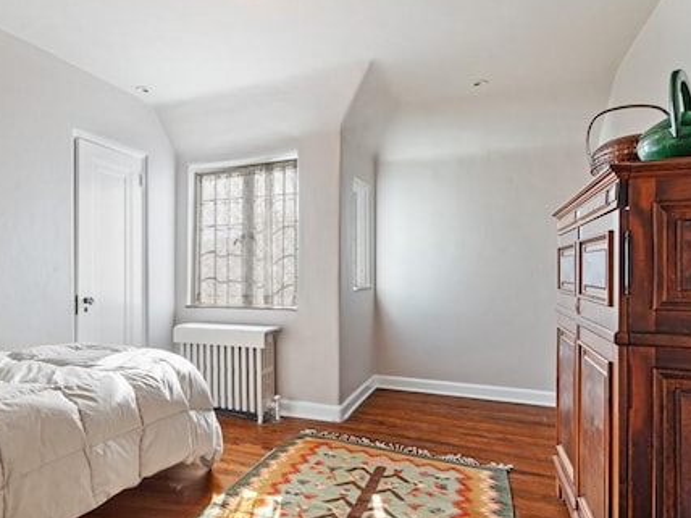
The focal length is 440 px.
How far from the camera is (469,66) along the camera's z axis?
303cm

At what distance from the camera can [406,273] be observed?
4477 mm

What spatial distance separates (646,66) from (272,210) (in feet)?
8.51

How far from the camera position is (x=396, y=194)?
4.51m

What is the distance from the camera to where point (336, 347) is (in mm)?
3405

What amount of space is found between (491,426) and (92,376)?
9.25 ft

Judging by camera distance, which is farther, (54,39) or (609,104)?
(609,104)

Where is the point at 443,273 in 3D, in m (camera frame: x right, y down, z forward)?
(0.92, 0.15, 4.36)

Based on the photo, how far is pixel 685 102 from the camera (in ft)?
5.05

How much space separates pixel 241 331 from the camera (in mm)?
3364

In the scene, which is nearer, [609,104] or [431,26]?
[431,26]

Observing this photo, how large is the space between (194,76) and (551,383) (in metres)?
3.87

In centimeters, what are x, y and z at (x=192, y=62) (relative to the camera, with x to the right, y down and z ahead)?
(-103, -131, 287)

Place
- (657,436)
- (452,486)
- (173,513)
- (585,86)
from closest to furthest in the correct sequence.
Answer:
1. (657,436)
2. (173,513)
3. (452,486)
4. (585,86)

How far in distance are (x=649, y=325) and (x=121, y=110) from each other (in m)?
3.51

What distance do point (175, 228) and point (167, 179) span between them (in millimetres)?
438

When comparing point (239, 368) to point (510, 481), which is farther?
point (239, 368)

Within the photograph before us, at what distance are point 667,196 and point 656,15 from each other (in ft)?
5.80

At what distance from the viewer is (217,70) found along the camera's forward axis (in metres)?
2.99

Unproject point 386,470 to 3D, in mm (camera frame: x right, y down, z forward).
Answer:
(223, 1214, 2510)

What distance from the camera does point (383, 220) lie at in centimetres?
454

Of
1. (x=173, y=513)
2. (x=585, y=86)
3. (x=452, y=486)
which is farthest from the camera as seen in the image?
(x=585, y=86)

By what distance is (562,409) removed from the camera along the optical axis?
7.34 ft
